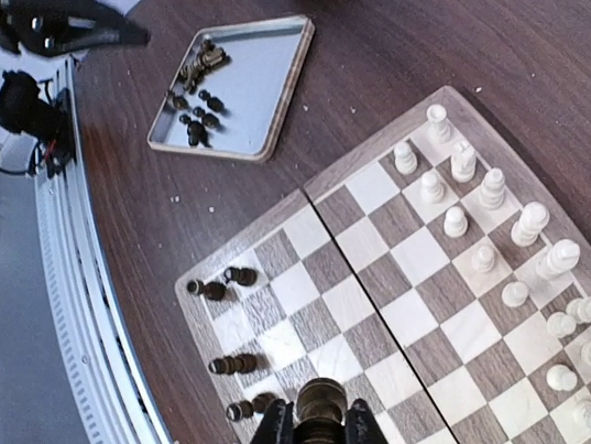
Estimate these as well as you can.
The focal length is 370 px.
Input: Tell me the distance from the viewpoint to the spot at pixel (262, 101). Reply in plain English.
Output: The spot at pixel (262, 101) sits about 14.4 inches away.
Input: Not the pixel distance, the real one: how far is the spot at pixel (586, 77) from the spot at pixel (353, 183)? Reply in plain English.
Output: Approximately 9.1 inches.
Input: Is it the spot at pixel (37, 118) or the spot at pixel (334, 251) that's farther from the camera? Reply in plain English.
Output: That's the spot at pixel (37, 118).
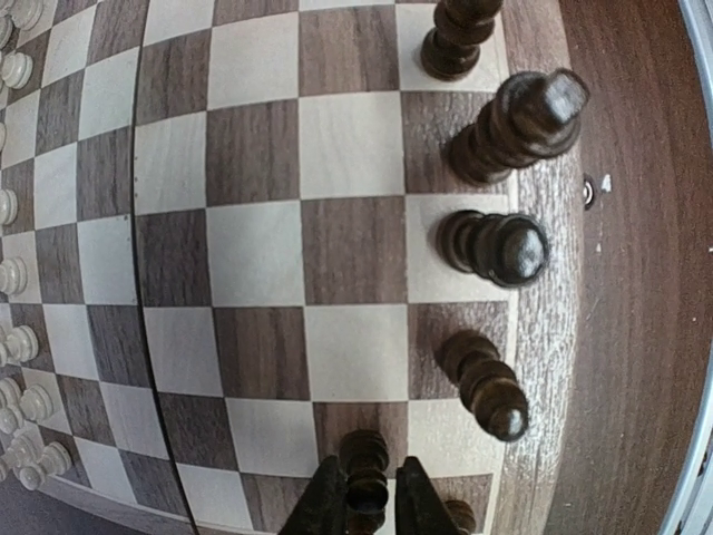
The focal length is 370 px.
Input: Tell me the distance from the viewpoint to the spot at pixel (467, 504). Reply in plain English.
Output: The spot at pixel (467, 504) sits about 4.5 inches away.
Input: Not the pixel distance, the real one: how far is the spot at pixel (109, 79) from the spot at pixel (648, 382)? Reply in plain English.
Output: Approximately 9.8 inches.
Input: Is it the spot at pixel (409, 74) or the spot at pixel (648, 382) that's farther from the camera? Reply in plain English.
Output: That's the spot at pixel (648, 382).
